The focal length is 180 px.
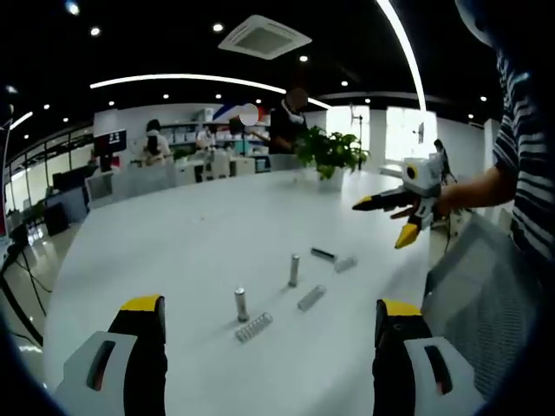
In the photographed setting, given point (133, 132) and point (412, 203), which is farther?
point (133, 132)

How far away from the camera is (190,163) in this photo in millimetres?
2751

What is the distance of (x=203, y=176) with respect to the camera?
2.795 metres

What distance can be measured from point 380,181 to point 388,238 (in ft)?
3.430

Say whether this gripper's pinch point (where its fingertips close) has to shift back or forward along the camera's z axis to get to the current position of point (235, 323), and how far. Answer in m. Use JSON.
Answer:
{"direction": "forward", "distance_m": 0.095}

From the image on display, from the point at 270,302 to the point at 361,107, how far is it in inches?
209.01

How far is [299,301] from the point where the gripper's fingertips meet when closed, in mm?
150

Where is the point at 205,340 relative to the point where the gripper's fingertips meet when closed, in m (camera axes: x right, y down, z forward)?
(-0.089, 0.097, 0.064)

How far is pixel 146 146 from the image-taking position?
1.948 m

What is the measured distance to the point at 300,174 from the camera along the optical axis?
136.0cm

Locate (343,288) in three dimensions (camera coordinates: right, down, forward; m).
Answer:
(0.115, 0.120, 0.271)

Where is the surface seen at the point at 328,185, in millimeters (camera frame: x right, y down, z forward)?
(268, -154, 877)

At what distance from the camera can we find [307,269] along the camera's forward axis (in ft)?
1.065

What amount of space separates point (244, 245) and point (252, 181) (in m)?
0.764

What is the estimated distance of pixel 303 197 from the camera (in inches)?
30.86

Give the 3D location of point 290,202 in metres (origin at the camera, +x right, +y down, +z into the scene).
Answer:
(0.061, -0.053, 0.711)

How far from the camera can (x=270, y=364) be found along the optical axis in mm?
155

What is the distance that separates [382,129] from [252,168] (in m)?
3.331

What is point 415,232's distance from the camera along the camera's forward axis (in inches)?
8.78

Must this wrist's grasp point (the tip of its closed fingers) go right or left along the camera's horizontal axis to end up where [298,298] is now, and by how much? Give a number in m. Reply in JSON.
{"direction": "right", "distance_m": 0.034}

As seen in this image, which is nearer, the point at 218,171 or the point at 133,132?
the point at 218,171

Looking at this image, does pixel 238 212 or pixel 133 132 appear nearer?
pixel 238 212

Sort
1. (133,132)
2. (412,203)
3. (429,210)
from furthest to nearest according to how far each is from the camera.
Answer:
(133,132) > (412,203) > (429,210)

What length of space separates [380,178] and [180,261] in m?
1.589

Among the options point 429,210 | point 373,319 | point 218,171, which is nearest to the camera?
point 373,319

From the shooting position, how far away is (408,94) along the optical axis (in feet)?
8.734

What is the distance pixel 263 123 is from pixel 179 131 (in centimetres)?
236.9
